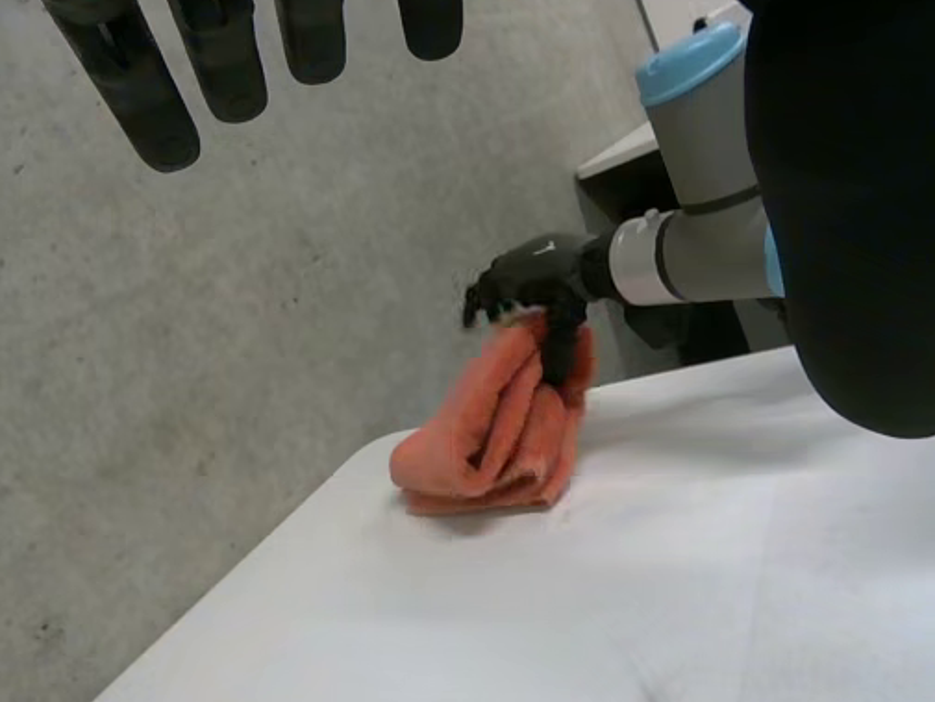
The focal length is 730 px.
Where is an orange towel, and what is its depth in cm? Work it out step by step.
Pixel: (498, 443)
Endpoints: (473, 510), (509, 326)
Span in pixels = sqrt((509 - 473)^2 + (510 - 326)^2) = 187 px
True span: about 16.3 cm
Distance from the camera = focal length * true span / span in pixels = 730 * 16.3 / 187 = 63.6 cm
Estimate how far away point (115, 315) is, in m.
0.719
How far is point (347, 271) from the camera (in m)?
1.009
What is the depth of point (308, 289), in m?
0.941
